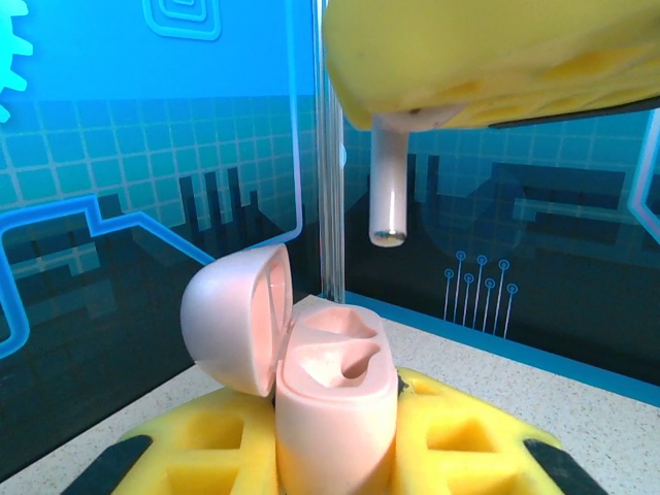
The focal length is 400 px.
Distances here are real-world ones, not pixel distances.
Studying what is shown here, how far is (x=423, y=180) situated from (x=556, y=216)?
21.9 cm

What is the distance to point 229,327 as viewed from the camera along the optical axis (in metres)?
0.067

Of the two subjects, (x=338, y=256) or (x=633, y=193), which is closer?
(x=633, y=193)

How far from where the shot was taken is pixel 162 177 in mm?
545

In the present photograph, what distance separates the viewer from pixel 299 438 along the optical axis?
64 mm

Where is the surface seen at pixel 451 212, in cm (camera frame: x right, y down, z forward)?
(21.0, -5.9, 69.6)

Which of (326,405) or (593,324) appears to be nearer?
(326,405)

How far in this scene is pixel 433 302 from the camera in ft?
2.528

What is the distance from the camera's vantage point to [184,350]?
625 millimetres

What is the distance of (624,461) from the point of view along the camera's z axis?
45.3 centimetres

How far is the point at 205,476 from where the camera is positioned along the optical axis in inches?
2.46

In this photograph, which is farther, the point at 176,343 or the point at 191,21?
the point at 176,343

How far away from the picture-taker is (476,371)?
0.607 m

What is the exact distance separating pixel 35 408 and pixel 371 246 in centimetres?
59.0

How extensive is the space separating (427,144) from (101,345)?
57.8cm

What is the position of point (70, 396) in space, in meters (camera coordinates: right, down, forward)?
(-0.325, 0.187, 0.497)

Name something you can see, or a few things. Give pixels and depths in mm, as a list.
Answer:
- open pink case (335, 402): 62 mm

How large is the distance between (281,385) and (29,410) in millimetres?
549
